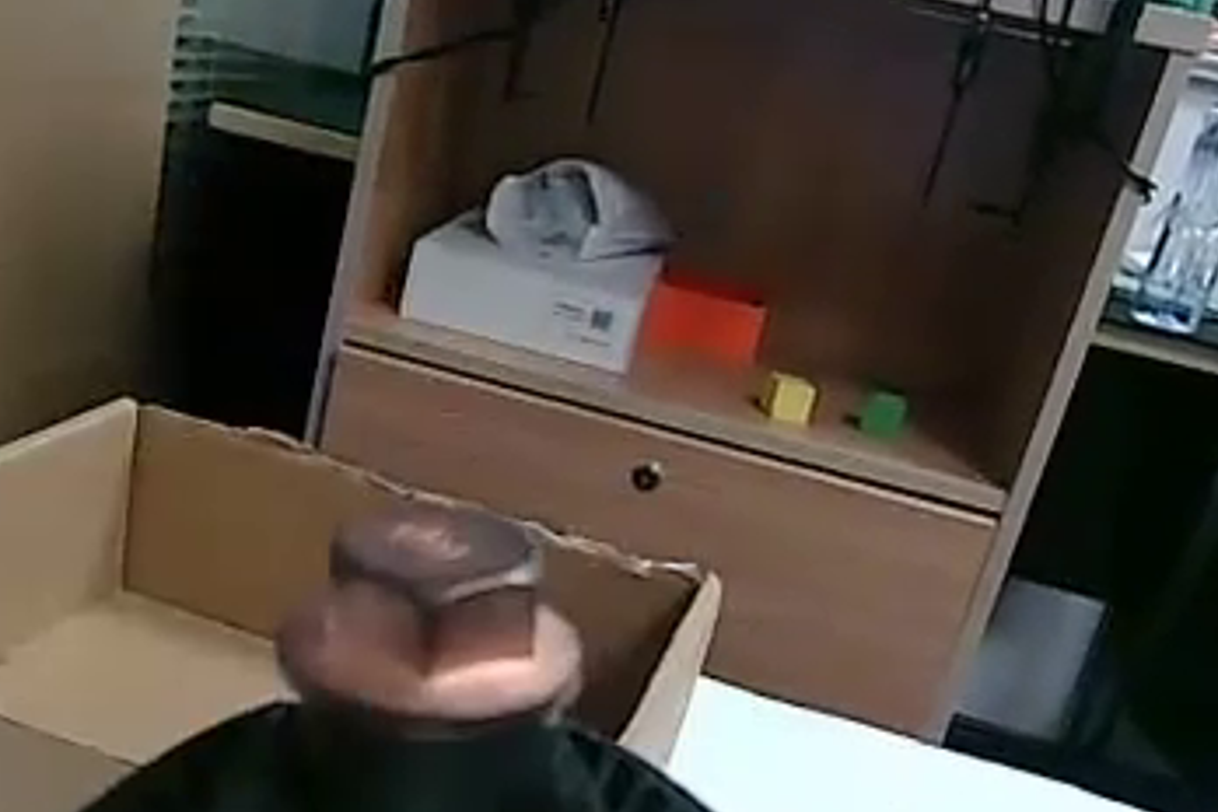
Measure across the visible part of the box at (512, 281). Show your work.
Real size ≈ 18.7 cm
Opposite edges: (410, 255), (641, 314)
Apparent size = √((641 − 410)² + (314 − 255)²) = 238 px
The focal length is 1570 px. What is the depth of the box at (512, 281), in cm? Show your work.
Distance = focal length × real size / apparent size = 1570 × 18.7 / 238 = 123.4 cm
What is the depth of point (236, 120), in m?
1.585
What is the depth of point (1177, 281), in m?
1.448
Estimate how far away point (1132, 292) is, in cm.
143.9
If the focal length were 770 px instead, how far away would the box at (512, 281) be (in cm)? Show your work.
Distance = focal length × real size / apparent size = 770 × 18.7 / 238 = 60.5 cm
